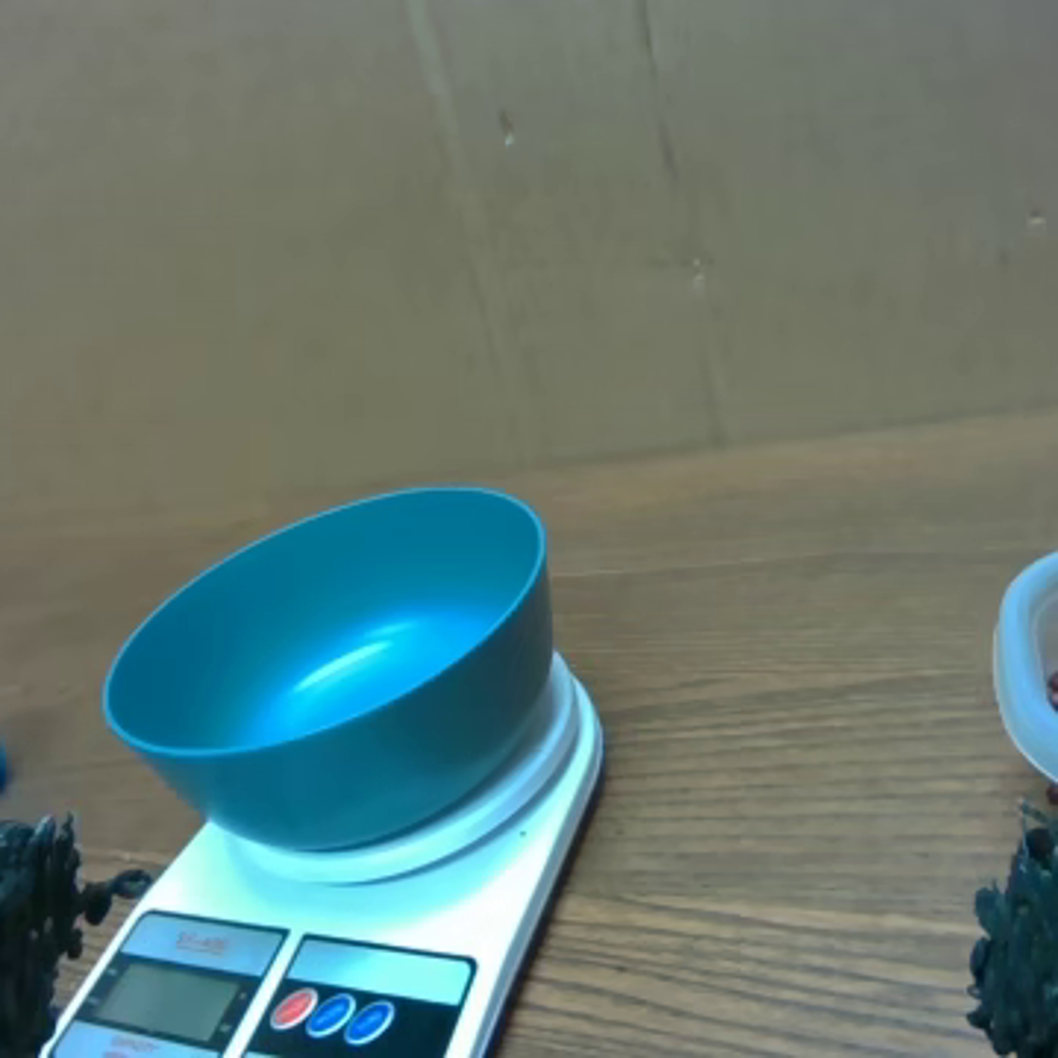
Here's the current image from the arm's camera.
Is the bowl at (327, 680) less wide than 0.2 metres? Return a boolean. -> true
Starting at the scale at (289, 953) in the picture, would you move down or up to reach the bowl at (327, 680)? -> up
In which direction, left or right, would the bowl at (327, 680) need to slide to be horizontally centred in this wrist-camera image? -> right
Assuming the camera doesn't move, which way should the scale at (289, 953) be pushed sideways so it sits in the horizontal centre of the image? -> right
